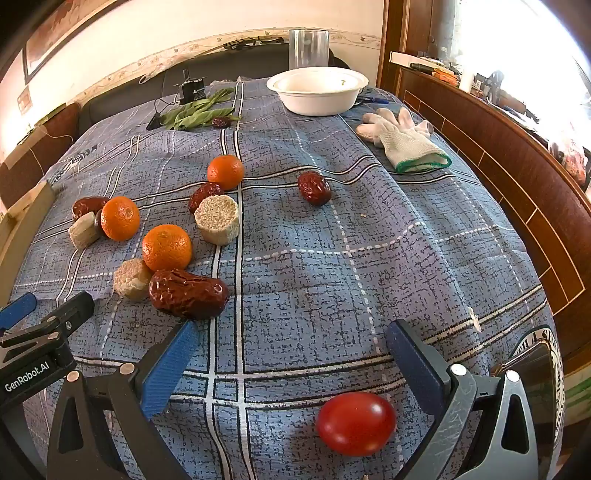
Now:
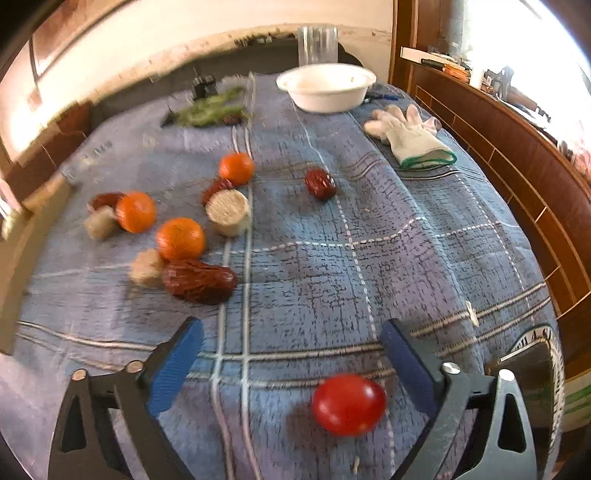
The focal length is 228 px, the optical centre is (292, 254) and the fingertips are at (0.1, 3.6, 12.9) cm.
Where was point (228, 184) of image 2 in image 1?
[217, 189]
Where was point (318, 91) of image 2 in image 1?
[309, 93]
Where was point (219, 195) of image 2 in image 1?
[208, 200]
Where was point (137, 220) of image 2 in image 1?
[121, 227]
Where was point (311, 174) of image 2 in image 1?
[304, 178]
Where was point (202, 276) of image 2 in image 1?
[190, 289]
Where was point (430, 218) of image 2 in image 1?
[428, 222]
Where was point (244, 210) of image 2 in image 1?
[234, 216]
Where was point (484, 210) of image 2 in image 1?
[481, 213]
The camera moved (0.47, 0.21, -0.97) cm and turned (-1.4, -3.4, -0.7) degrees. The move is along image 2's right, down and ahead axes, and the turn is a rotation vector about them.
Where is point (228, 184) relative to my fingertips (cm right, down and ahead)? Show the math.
Match in image 1: (217, 189)
Lens distortion: small
With the camera's turn undone = (217, 189) rotated by (1.4, 3.4, 0.7) degrees = (232, 183)
Parallax in x = 232 − 228 = 4 px, too small to triangulate
Depth by eye ≈ 17.1 cm
Right of the camera ≈ -5.1 cm
Down from the camera ≈ -5.6 cm
From the fingertips = (right, down, depth) − fingertips = (-5.1, -5.6, 17.1) − (0.1, 3.6, 12.9) = (-5.2, -9.2, 4.2) cm
Between the fingers? no
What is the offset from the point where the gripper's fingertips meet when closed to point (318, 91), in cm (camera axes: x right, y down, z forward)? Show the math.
Match in image 1: (309, 93)
Lens distortion: too large to triangulate
Depth by eye ≈ 23.0 cm
Right of the camera ≈ 3.4 cm
Down from the camera ≈ -20.5 cm
From the fingertips = (right, down, depth) − fingertips = (3.4, -20.5, 23.0) − (0.1, 3.6, 12.9) = (3.3, -24.1, 10.1) cm
Between the fingers? no
